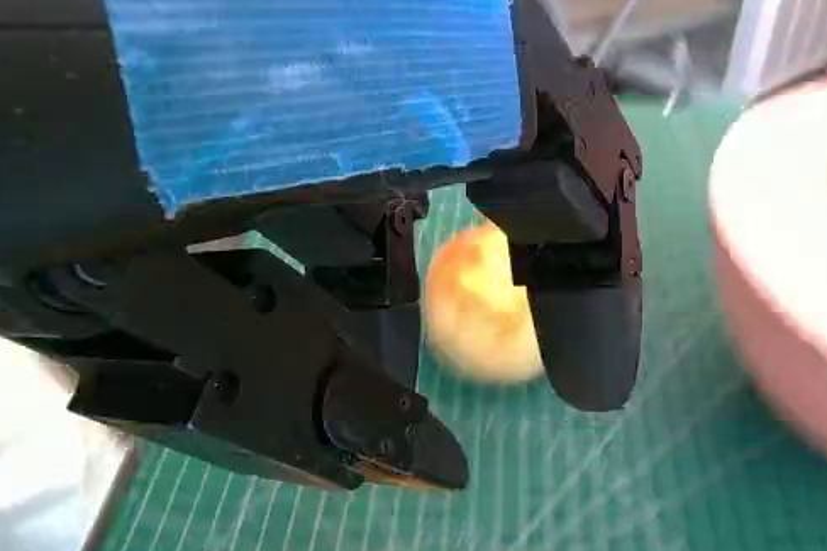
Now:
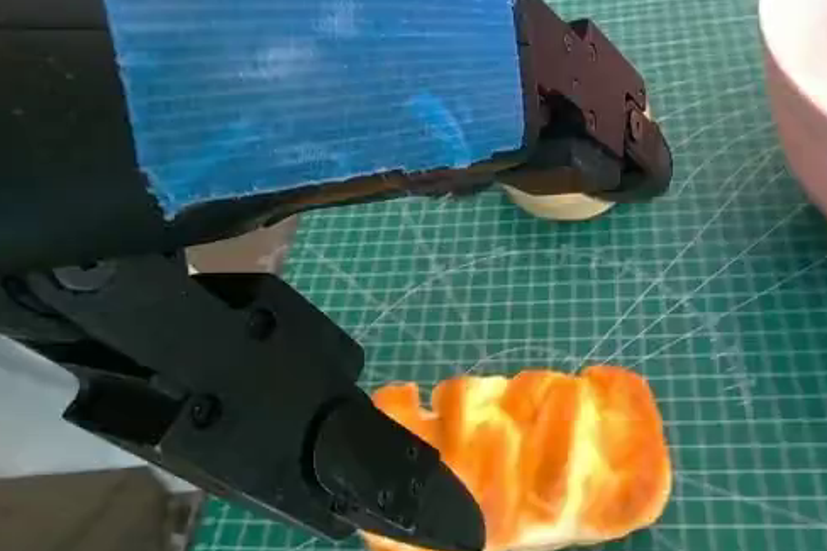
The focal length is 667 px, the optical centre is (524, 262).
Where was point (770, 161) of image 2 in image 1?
[705, 332]
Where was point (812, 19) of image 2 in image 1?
[753, 198]
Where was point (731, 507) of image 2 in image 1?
out of view
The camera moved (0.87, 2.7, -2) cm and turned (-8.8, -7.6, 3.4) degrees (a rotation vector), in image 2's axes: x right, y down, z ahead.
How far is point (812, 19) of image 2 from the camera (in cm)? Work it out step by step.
In image 1: (753, 198)
Lens distortion: small
Corrected for the turn = (753, 198) rotated by (8.8, 7.6, -3.4) degrees = (858, 68)
Shift in y = 68 − 19 = 49 px
Pixels from centre = 68 − 262 = -194 px
Depth = (focal length × move down − pixels from centre × move ahead) ÷ shift = (667 × 2.7 − (-194) × (-2)) ÷ 49 = (1800.9 − 388) ÷ 49 = 1412.9 ÷ 49 = 28.8 cm
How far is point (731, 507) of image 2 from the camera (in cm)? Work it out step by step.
In image 1: out of view, so can't triangulate
Depth by eye ≈ 23.2 cm
